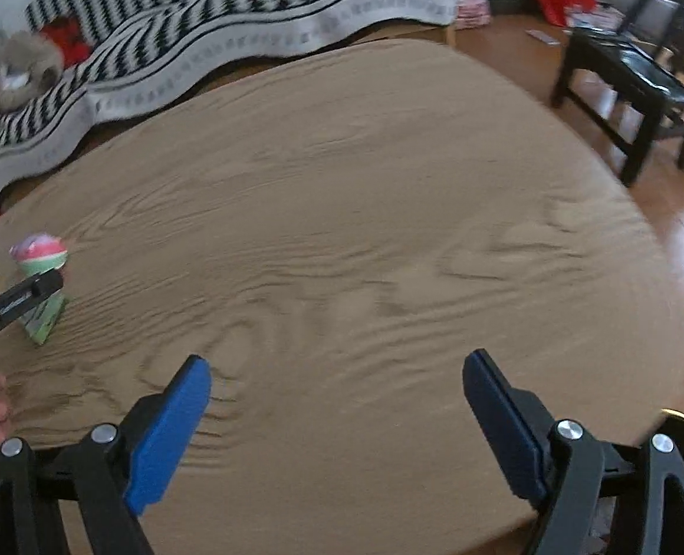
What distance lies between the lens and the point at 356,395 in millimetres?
189

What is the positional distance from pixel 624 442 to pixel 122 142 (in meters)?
0.608

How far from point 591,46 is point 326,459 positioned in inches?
45.62

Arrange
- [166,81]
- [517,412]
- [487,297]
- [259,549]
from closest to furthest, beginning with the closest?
1. [517,412]
2. [259,549]
3. [487,297]
4. [166,81]

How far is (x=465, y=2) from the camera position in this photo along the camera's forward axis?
4.079ft

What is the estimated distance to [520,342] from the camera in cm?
18.5

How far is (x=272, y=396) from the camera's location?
197 millimetres

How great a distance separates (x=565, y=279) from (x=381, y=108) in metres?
0.232

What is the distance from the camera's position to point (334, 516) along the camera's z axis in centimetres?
15.5

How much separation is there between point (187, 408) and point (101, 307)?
23.3 centimetres

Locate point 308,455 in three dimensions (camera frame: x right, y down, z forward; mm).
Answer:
(-17, 95, 175)

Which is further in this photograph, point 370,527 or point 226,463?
point 226,463

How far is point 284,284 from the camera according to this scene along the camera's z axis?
236 mm

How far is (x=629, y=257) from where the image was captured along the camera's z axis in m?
0.192

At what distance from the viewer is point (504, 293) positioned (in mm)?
202

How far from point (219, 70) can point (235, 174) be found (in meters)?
0.675

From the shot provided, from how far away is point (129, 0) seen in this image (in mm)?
873

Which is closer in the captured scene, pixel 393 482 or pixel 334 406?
pixel 393 482

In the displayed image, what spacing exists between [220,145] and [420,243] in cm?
23.9

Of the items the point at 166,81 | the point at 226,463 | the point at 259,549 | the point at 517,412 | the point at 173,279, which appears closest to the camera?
the point at 517,412

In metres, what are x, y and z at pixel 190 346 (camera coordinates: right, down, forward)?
(-0.101, 0.046, 0.224)

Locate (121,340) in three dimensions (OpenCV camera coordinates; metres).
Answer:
(-0.168, 0.050, 0.237)

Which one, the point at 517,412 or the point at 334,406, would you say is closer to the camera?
the point at 517,412
